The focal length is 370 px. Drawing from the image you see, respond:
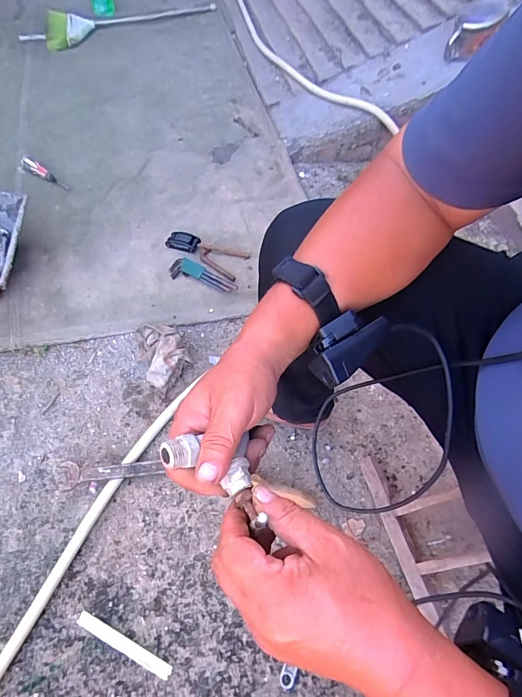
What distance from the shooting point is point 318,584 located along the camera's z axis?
0.197m

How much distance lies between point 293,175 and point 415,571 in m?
1.130

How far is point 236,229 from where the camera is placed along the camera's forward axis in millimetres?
1068

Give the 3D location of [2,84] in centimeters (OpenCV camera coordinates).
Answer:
(-85.4, -84.8, 124.4)

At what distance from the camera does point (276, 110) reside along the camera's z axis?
1.372 meters

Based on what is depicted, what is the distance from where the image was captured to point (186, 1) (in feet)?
5.872

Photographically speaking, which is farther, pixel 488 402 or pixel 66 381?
pixel 66 381

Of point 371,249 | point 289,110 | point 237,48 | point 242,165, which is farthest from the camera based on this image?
point 237,48

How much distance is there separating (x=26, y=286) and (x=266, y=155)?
0.843 m

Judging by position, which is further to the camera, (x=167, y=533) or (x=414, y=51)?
(x=414, y=51)

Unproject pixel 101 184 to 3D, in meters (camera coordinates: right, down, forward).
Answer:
(-0.458, -0.451, 1.068)

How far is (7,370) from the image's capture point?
2.470 ft

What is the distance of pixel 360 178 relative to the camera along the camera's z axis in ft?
1.143

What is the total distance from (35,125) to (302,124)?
841 mm

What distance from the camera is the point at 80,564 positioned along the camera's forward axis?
0.576 meters

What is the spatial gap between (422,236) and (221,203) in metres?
0.883

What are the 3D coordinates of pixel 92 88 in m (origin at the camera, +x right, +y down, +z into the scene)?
(-0.563, -0.837, 1.277)

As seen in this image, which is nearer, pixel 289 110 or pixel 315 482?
pixel 315 482

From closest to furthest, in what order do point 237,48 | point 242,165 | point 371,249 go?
point 371,249, point 242,165, point 237,48

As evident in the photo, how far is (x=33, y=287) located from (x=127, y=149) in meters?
0.581

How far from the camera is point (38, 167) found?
41.39 inches

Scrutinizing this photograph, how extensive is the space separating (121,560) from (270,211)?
3.185ft

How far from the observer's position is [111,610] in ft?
1.801
